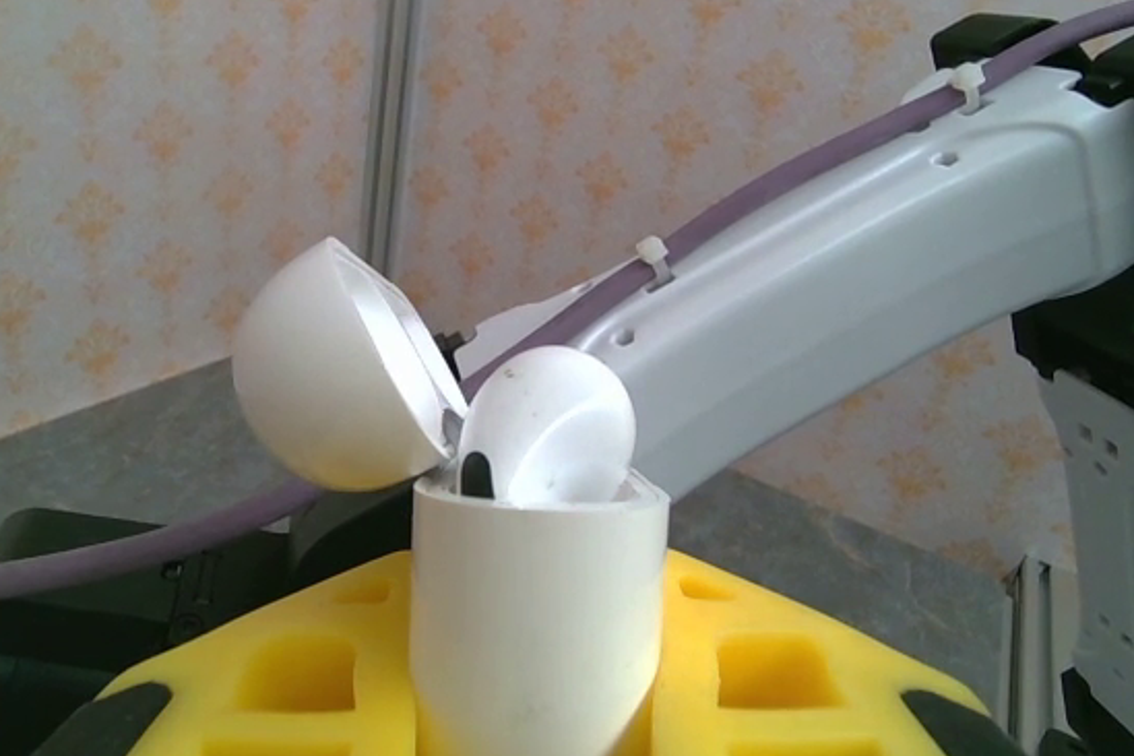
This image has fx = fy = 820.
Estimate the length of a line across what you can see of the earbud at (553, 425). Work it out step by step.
Actual size: about 1.5 cm
Edges: (465, 425), (635, 425)
Size in pixels = 635 - 465 = 170 px
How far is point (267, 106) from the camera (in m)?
0.80
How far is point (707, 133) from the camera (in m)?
0.76
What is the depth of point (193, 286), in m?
0.79
